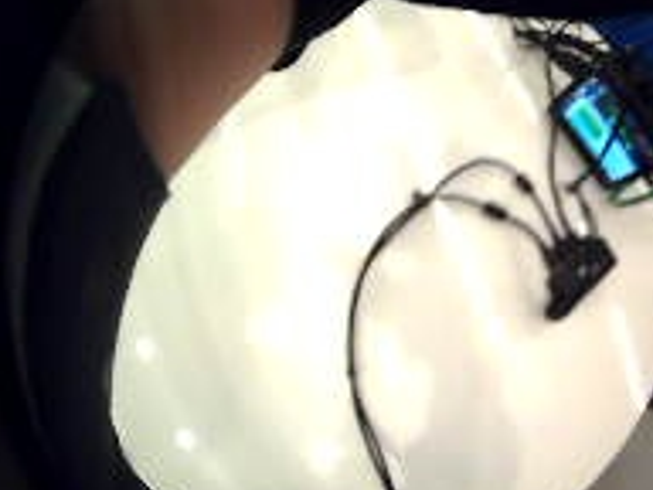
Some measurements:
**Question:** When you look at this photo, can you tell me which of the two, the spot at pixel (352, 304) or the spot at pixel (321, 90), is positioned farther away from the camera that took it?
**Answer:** the spot at pixel (321, 90)

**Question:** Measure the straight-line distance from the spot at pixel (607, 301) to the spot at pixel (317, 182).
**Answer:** approx. 33.0 centimeters

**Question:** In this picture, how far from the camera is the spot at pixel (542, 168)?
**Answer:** approx. 22.1 centimeters

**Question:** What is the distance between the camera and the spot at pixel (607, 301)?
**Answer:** approx. 18.3 centimeters

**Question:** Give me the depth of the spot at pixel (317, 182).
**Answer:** approx. 25.5 centimeters

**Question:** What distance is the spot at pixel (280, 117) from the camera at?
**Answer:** approx. 27.3 centimeters

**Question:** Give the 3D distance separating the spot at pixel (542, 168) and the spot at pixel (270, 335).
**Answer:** approx. 31.8 centimeters

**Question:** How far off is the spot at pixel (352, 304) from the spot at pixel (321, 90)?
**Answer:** approx. 21.4 centimeters

